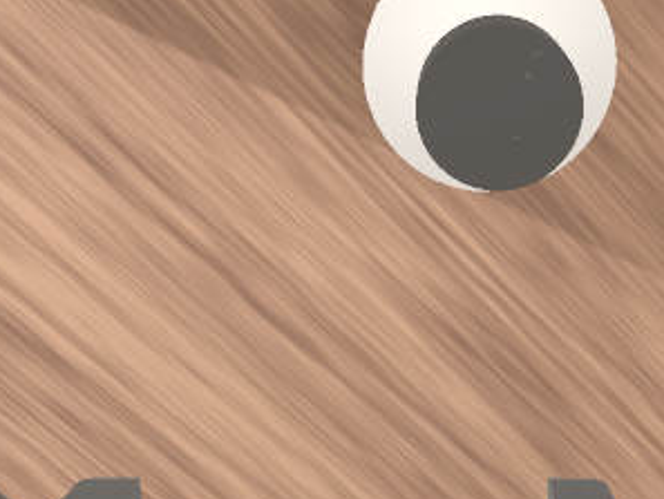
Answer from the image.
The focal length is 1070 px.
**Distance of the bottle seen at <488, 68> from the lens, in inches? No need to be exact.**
around 7 in

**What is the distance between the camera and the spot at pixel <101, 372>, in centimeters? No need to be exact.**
around 38 cm

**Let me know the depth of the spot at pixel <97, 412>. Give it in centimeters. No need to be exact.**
around 38 cm

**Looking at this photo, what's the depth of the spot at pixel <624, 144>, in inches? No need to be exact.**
around 13 in

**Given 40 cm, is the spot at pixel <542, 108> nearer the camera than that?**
yes

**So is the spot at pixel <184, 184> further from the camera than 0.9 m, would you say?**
no

